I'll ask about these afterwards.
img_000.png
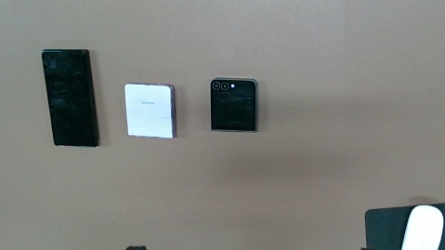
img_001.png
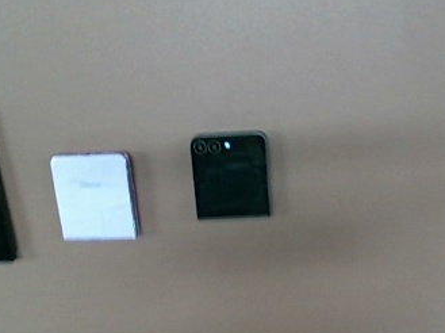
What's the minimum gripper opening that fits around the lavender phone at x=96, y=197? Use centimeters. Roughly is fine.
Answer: 8 cm
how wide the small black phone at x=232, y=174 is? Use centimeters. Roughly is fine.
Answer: 7 cm
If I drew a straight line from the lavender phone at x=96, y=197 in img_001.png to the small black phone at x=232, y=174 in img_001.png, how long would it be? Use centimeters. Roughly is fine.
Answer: 13 cm
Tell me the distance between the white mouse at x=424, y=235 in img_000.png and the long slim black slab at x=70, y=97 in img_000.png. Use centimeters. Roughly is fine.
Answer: 62 cm
